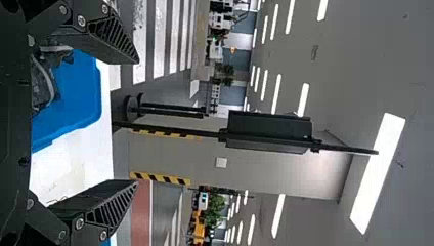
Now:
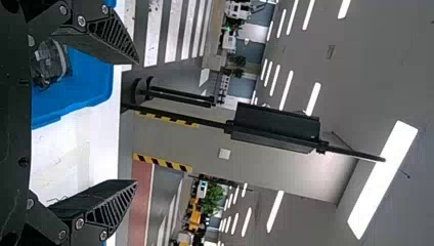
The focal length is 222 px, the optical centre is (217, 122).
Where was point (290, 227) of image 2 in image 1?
[294, 229]
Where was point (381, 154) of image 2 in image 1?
[373, 147]
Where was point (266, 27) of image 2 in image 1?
[250, 34]
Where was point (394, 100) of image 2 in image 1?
[380, 94]
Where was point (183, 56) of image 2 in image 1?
[171, 70]
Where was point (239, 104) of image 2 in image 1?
[230, 111]
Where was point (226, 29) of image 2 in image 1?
[212, 39]
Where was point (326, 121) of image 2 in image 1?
[317, 121]
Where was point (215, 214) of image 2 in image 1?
[219, 225]
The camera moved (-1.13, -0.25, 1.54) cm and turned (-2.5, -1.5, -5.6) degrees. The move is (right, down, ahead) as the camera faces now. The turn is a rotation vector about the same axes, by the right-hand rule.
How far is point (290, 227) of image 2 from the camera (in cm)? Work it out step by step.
Match in image 1: (294, 229)
Lens distortion: small
With the camera's turn undone = (294, 229) rotated by (2.5, 1.5, 5.6) degrees = (289, 225)
Parallax in y = 225 - 227 = -2 px, too small to triangulate
Estimated depth ≈ 409.8 cm
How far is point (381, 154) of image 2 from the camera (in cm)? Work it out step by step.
Match in image 1: (373, 147)
Lens distortion: small
With the camera's turn undone = (373, 147) rotated by (2.5, 1.5, 5.6) degrees = (378, 153)
Parallax in x = 378 - 381 = -3 px, too small to triangulate
Estimated depth ≈ 216.9 cm
